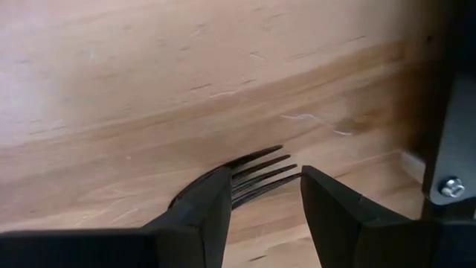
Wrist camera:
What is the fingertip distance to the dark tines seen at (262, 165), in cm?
About 0.9 cm.
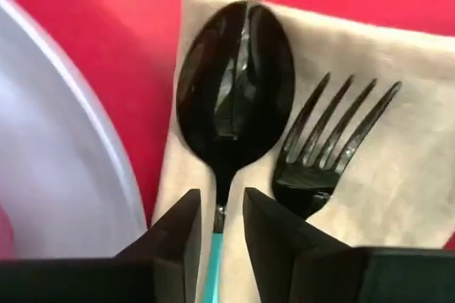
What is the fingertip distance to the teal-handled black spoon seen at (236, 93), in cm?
About 4.1 cm.
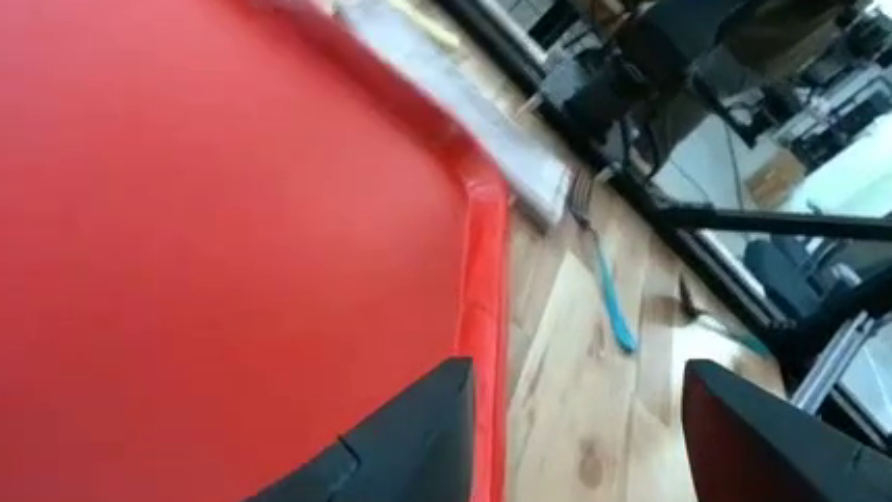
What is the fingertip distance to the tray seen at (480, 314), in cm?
About 28.6 cm.
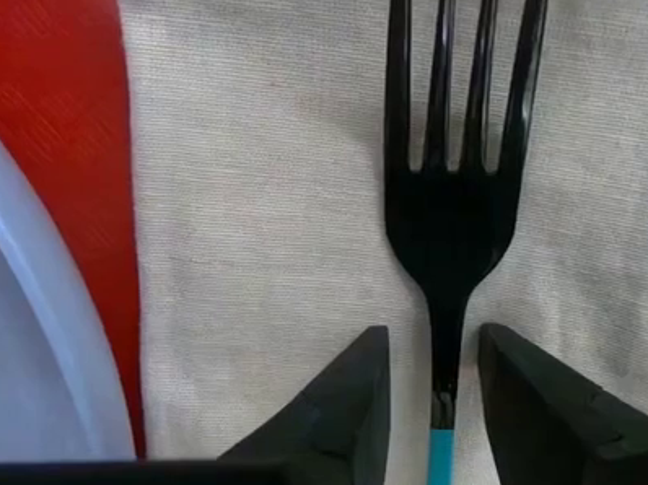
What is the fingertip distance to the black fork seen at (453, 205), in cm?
About 2.9 cm.
